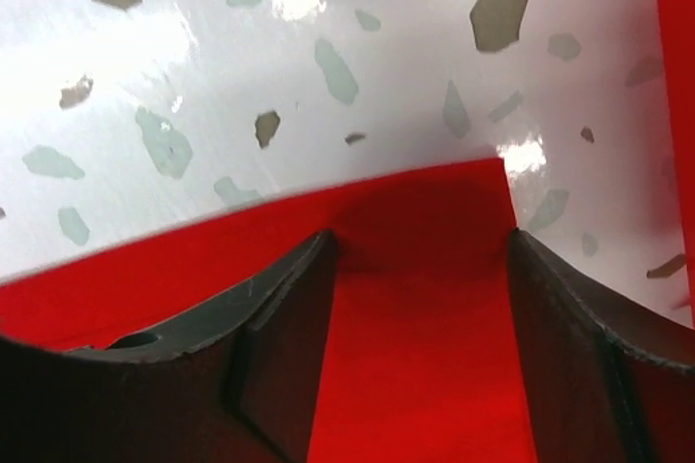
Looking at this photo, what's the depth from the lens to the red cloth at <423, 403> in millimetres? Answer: 171 mm
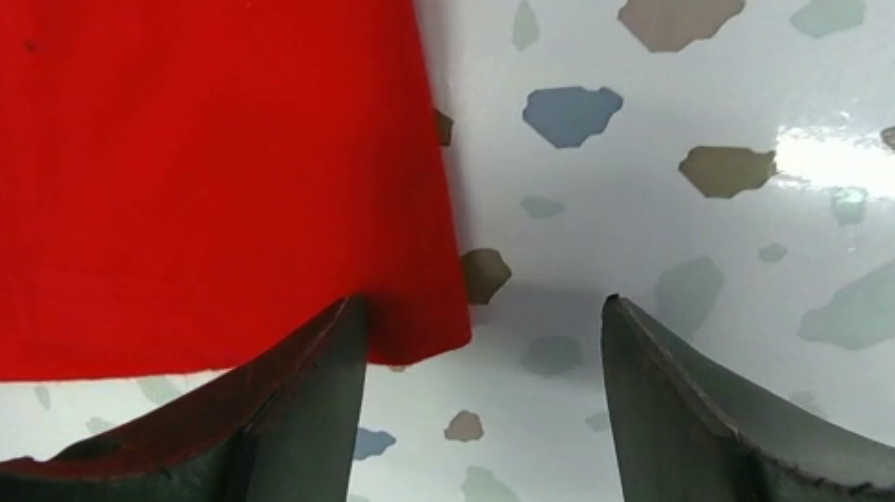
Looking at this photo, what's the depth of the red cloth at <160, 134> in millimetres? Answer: 157 mm
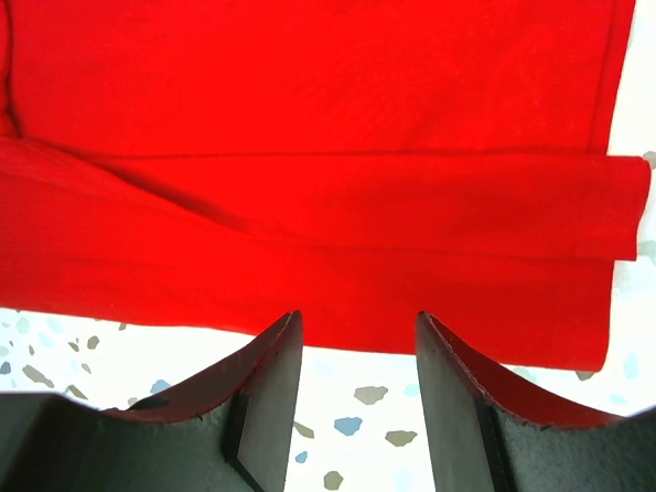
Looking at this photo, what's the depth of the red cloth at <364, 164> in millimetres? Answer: 221 mm
